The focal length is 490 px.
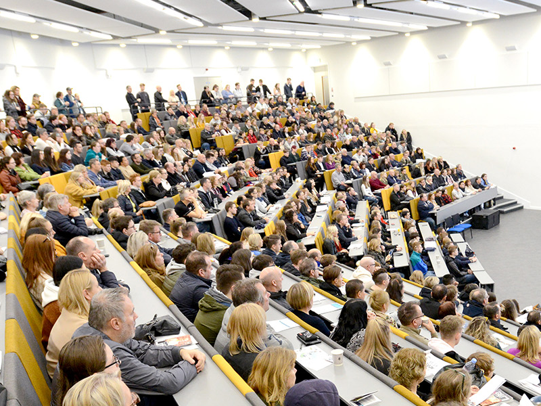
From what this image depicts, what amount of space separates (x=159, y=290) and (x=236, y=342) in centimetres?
105

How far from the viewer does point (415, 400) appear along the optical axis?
2.61 meters

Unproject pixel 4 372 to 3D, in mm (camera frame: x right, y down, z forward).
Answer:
(-1144, 727, 2033)

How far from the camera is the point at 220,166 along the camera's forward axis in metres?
11.7

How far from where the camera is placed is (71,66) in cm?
1548

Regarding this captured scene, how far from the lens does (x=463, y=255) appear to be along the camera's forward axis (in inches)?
378

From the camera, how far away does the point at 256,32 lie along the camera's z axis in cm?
1567

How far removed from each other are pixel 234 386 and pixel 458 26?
1717 centimetres

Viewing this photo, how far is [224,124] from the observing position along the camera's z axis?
1361 cm

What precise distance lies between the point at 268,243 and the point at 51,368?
3812 millimetres

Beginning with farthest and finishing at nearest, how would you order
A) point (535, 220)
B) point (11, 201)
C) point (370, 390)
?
point (535, 220)
point (11, 201)
point (370, 390)

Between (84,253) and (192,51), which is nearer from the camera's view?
(84,253)

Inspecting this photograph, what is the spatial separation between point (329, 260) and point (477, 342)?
1.77 metres

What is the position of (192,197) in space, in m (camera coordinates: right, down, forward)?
(-1.20, -0.08, 7.34)

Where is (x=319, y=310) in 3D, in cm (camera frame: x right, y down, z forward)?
(43, 95, 434)

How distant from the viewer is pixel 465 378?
8.89 ft

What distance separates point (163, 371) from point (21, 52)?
14.0 metres

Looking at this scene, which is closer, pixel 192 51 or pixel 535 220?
pixel 535 220

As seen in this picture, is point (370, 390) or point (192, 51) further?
point (192, 51)

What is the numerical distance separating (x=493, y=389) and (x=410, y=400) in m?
0.60

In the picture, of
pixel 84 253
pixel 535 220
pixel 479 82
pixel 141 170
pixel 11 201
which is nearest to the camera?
pixel 84 253

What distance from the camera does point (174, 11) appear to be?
1126cm

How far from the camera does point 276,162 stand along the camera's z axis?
12.8 m
